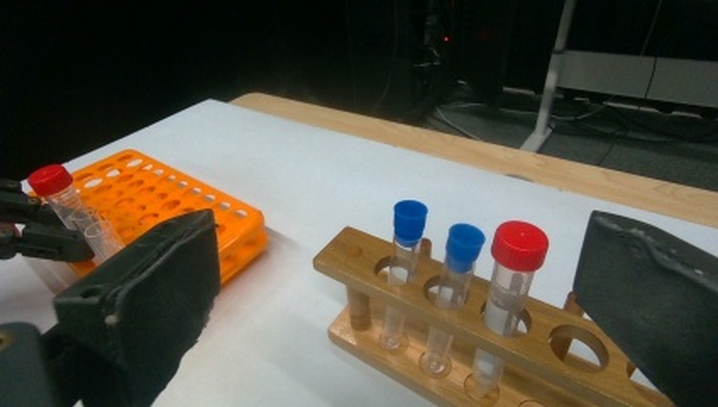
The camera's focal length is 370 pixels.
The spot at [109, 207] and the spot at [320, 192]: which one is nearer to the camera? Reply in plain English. Going with the spot at [109, 207].
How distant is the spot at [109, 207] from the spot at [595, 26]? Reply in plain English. Looks like 192.3 cm.
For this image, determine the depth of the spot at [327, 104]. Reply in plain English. 178.0 cm from the camera.
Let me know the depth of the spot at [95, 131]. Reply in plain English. The camera is 105.8 cm from the spot at [95, 131].
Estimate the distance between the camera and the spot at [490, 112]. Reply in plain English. Depth: 196.2 cm.
